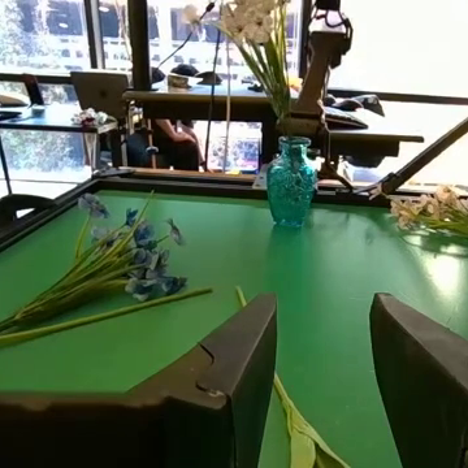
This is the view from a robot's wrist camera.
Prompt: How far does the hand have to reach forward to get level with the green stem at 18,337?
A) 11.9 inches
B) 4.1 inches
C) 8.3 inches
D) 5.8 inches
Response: C

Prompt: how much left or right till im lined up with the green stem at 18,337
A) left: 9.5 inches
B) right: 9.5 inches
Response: A

